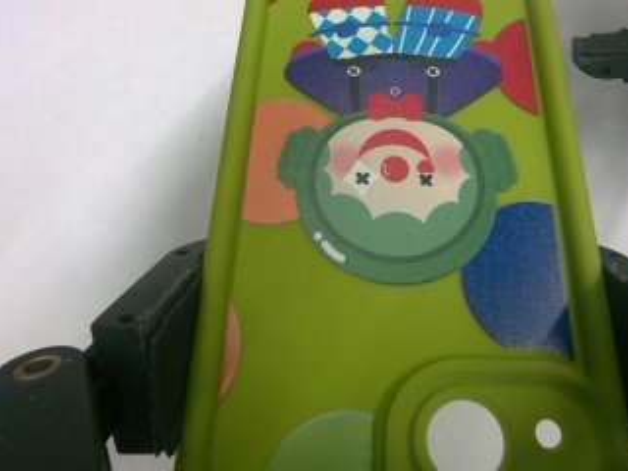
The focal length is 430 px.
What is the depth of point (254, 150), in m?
0.083
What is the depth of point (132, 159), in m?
0.172
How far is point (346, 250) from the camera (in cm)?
7.5
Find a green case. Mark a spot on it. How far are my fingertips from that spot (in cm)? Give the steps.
Where the fingertips would meet: at (387, 263), depth: about 11.4 cm
Green case: at (405, 346), depth: about 7.0 cm
Ahead = object depth - fingertip depth = 7.0 - 11.4 = -4.4 cm
Right of the fingertips: about -0.1 cm
Down from the fingertips: about 1.1 cm
Distance = sqrt(ahead^2 + right^2 + down^2) = sqrt((-4.4)^2 + (-0.1)^2 + 1.1^2) = 4.5 cm
